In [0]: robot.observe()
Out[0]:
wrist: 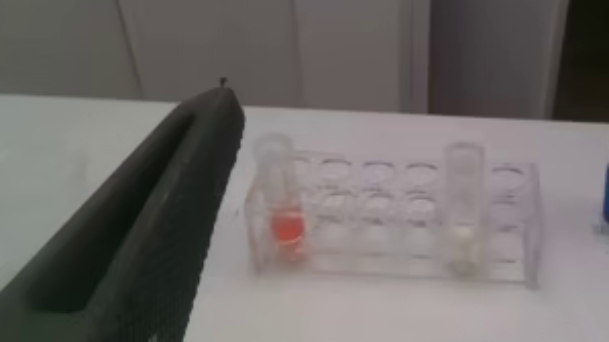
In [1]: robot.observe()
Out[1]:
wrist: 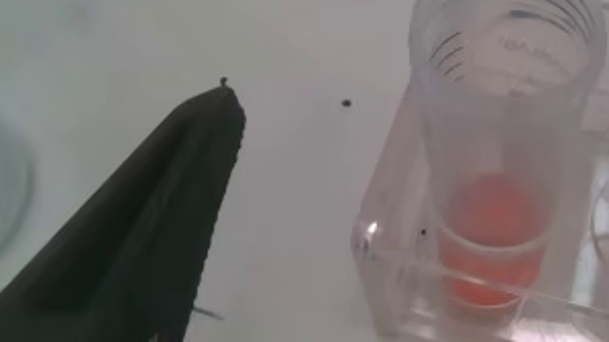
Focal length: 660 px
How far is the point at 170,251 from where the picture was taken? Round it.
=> 0.1 m
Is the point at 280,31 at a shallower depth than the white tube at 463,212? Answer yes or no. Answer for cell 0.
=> No
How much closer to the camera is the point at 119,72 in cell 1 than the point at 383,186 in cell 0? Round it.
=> 0.3 m
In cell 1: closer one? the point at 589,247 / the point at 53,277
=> The point at 53,277
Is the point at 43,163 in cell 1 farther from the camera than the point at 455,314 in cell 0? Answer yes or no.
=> No
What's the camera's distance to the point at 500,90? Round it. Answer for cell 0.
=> 1.4 m
